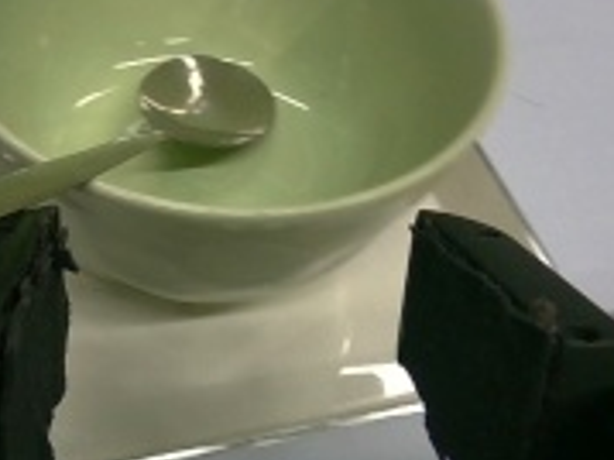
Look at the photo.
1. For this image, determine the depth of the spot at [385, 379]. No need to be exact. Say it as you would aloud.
eighteen centimetres
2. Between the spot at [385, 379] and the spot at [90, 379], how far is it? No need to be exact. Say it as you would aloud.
seven centimetres
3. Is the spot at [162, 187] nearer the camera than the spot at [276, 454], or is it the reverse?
the spot at [276, 454]
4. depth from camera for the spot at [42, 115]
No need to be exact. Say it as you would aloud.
nineteen centimetres
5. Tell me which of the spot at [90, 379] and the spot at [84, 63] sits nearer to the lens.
the spot at [90, 379]
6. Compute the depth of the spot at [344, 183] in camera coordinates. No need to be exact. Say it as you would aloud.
twenty centimetres
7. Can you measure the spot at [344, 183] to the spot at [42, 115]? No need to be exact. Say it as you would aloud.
eight centimetres
